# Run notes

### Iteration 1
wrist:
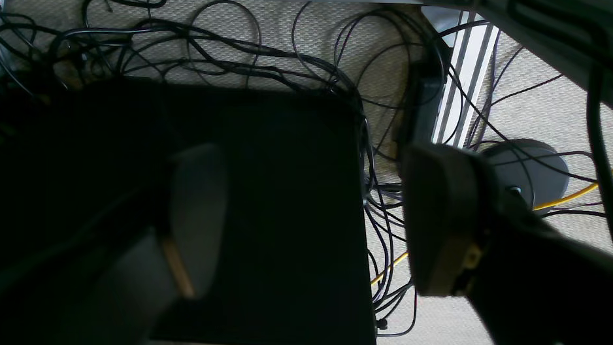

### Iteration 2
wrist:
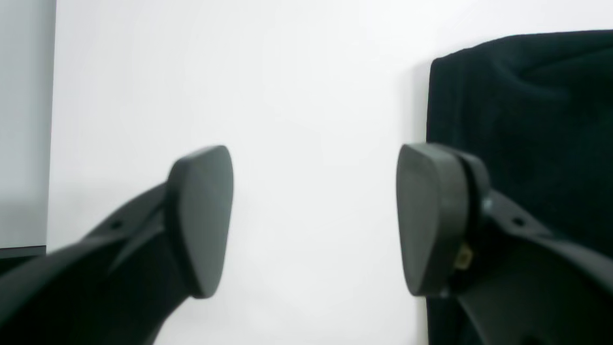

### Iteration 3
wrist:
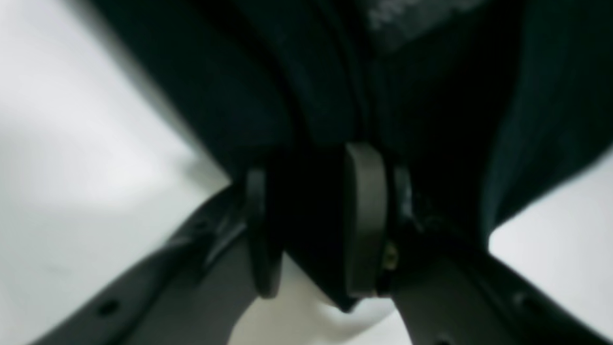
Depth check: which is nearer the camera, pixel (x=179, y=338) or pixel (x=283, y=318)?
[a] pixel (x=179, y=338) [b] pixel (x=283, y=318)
a
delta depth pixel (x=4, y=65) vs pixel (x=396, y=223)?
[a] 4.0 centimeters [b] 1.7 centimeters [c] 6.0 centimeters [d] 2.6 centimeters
a
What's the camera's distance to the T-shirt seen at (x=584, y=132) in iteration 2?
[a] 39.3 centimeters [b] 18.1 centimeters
b
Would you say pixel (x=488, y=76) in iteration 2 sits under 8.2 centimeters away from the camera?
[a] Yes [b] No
b
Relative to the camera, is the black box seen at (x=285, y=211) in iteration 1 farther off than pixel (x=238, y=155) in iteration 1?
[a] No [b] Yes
a
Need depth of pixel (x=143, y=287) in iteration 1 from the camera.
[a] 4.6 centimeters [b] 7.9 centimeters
b
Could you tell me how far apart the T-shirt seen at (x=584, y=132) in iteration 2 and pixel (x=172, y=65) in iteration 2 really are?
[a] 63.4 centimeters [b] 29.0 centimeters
b
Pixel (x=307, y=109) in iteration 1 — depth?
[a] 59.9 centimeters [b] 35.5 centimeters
a
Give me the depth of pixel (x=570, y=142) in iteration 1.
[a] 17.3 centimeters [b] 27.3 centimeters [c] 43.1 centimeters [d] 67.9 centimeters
d
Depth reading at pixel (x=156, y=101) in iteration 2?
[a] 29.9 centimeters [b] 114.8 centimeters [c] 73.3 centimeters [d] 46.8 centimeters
a
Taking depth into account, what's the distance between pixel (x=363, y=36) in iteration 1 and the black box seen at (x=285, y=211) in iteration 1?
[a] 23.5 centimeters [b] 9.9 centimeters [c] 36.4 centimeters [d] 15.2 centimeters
c
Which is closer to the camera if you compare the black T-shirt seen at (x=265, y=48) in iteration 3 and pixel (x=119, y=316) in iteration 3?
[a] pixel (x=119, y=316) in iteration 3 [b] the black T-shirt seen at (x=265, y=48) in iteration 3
a
